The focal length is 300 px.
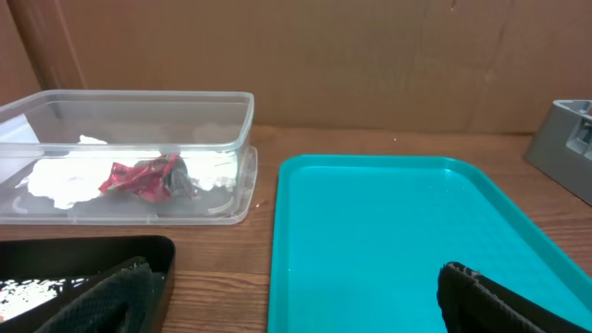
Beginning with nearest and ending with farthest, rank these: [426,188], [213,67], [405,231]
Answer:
[405,231]
[426,188]
[213,67]

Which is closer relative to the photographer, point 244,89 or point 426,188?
point 426,188

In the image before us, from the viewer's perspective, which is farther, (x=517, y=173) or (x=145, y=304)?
(x=517, y=173)

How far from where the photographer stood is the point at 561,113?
45.8cm

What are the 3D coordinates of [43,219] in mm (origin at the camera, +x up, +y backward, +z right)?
(-60, -340, -291)

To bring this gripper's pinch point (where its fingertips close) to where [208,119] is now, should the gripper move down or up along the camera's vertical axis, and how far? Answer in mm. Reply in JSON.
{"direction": "up", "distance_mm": 106}

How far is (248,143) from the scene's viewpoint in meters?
0.363

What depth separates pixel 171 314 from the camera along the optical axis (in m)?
0.256

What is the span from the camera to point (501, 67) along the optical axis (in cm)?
54.7

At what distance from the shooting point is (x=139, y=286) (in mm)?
88

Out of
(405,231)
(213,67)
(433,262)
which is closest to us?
(433,262)

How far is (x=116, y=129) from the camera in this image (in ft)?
1.478

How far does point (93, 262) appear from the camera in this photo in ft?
0.919

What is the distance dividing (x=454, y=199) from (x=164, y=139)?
16.99 inches

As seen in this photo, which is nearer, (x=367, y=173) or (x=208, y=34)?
(x=367, y=173)

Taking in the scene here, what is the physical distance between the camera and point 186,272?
11.57 inches

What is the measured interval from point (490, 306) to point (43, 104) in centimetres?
55.0

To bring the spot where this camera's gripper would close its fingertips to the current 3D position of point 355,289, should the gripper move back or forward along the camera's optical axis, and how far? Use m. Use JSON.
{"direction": "forward", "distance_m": 0.185}

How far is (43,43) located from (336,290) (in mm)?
662

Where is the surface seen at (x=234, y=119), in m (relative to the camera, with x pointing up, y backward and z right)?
(0.072, -0.456, -0.096)

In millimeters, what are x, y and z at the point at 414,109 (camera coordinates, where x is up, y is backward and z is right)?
(114, -590, 230)

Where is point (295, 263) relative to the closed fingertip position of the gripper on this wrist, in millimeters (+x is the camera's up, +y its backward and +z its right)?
(-63, -210, -1)

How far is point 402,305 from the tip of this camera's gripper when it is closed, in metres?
0.217

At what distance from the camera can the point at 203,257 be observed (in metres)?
0.311

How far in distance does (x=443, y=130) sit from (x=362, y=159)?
247 mm

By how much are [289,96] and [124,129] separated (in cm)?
28.8
